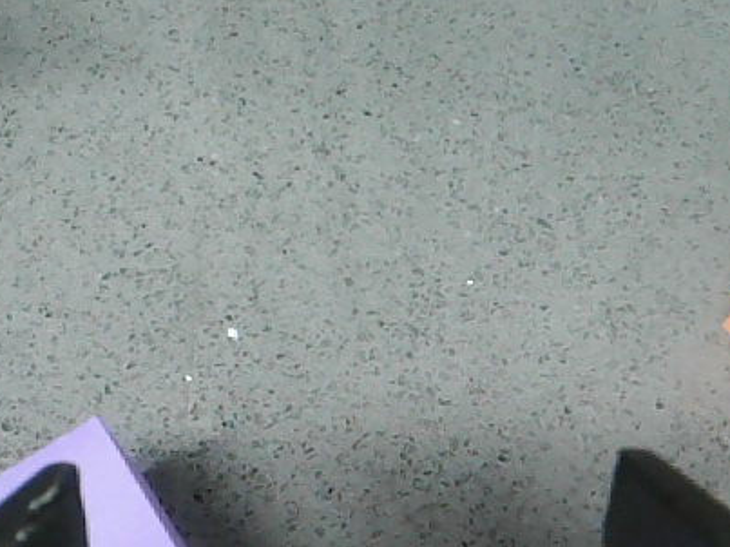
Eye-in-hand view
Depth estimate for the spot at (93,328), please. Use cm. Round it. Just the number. 30
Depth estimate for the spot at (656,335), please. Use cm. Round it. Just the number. 31
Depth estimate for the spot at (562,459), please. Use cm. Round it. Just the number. 29
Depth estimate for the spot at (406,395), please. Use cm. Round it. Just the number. 29
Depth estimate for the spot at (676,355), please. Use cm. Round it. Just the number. 30
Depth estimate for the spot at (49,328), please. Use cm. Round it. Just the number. 30
